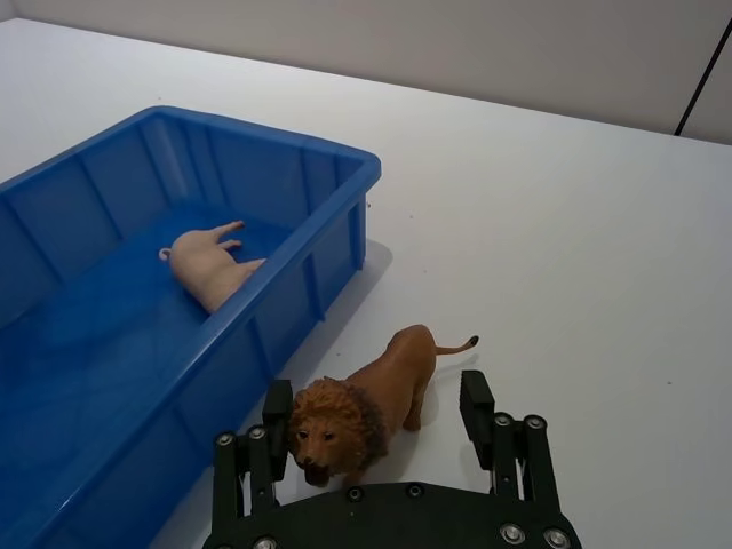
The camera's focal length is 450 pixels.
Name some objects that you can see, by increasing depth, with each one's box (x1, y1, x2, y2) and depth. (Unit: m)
1. brown lion figurine: [289, 325, 478, 487]; 0.143 m
2. blue plastic bin: [0, 108, 380, 549]; 0.230 m

